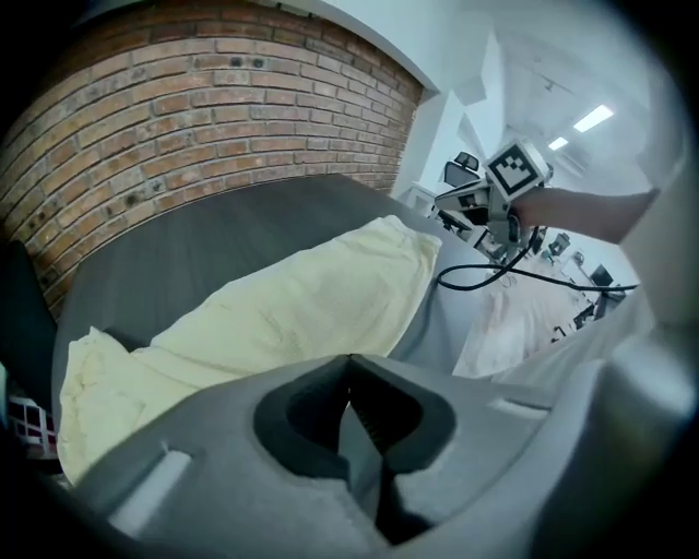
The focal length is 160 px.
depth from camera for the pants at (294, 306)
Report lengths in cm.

23.9 centimetres

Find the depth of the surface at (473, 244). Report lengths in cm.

87.1 centimetres

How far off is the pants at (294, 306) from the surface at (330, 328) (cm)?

6.3 centimetres

